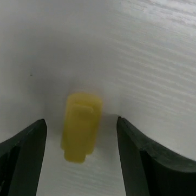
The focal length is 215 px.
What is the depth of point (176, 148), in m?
0.154
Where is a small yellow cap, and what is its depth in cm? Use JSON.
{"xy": [81, 125], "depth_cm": 14.0}
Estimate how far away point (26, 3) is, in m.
0.135
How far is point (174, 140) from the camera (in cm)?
15.2
